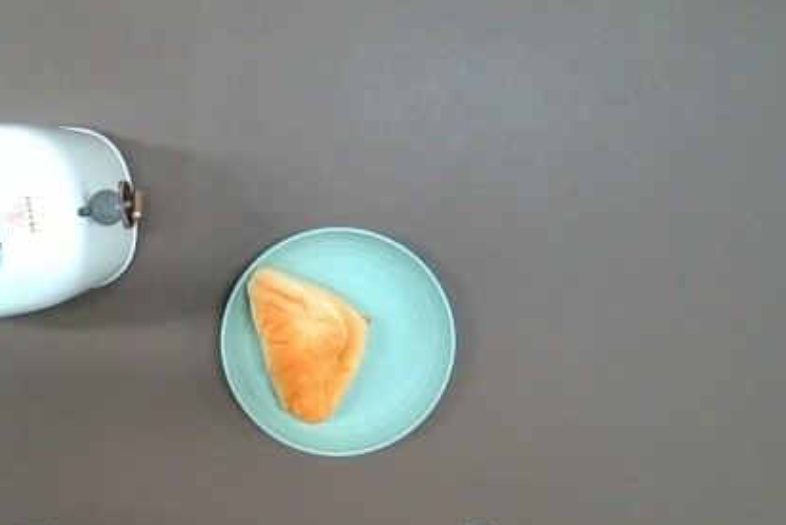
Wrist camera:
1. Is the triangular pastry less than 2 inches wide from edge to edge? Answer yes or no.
no
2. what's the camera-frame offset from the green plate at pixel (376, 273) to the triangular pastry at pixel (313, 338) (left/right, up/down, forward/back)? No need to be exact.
2 inches to the left / 2 inches down / 1 inch back
